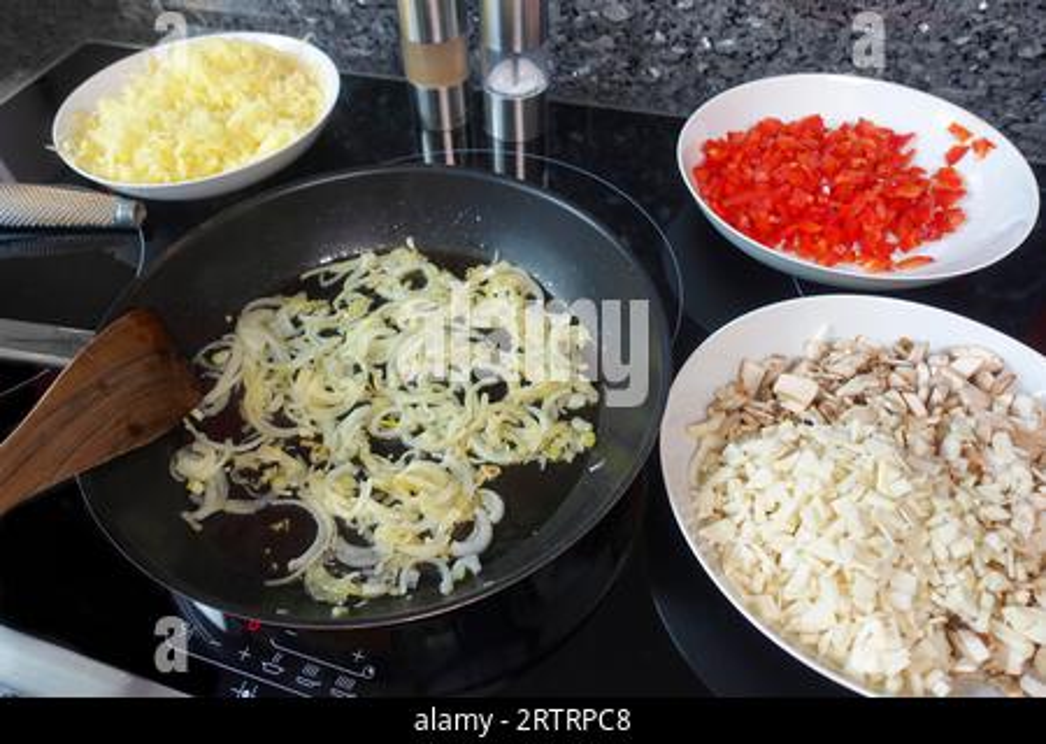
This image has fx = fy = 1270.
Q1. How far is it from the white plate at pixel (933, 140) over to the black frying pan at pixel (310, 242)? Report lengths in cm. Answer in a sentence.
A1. The white plate at pixel (933, 140) and the black frying pan at pixel (310, 242) are 34.5 cm apart.

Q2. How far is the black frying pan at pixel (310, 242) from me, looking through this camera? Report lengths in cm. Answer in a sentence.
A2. The estimated depth of the black frying pan at pixel (310, 242) from the camera is 68.7 cm.

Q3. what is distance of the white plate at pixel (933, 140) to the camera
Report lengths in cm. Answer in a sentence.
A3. From the lens, the white plate at pixel (933, 140) is about 69.9 cm away.

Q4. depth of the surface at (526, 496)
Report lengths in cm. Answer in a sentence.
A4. The surface at (526, 496) appears at a camera distance of 58.9 cm.

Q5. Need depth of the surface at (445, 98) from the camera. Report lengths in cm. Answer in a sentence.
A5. The surface at (445, 98) appears at a camera distance of 74.3 cm.

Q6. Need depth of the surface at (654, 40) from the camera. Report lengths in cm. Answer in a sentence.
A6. Along the camera's viewing axis, the surface at (654, 40) is 74.1 cm out.

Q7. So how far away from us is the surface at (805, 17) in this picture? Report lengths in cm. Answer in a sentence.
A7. Relative to the camera, the surface at (805, 17) sits at a depth of 70.8 cm.

